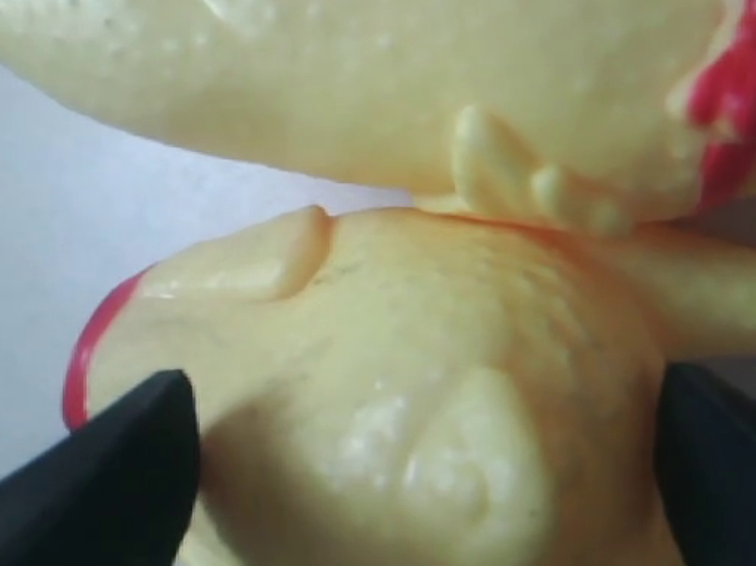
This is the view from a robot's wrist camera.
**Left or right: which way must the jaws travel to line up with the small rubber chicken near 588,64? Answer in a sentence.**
To center on the small rubber chicken near 588,64, the arm must translate right.

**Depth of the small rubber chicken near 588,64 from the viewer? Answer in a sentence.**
The range from the camera to the small rubber chicken near 588,64 is 4 inches.

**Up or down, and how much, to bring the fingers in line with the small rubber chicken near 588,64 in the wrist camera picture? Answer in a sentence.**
The TCP, moving up or down in the tool frame to center on the small rubber chicken near 588,64, needs to go 2 inches up.

